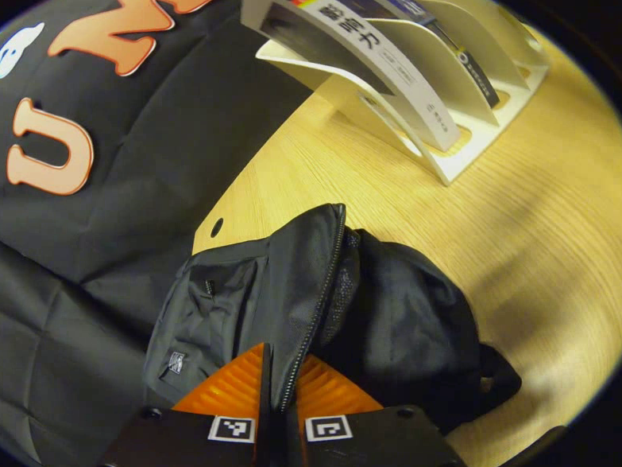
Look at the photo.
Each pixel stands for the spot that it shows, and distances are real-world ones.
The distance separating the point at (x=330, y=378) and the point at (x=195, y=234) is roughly 766 millimetres.
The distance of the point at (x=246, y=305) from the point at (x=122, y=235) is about 666 millimetres.
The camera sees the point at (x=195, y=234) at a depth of 756 millimetres.
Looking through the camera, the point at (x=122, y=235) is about 655 millimetres away.
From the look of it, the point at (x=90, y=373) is 493 millimetres from the camera.
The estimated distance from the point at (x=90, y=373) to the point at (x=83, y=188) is 719 millimetres.
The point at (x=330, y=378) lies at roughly 96 millimetres from the camera.
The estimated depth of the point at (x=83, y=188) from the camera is 498 millimetres.
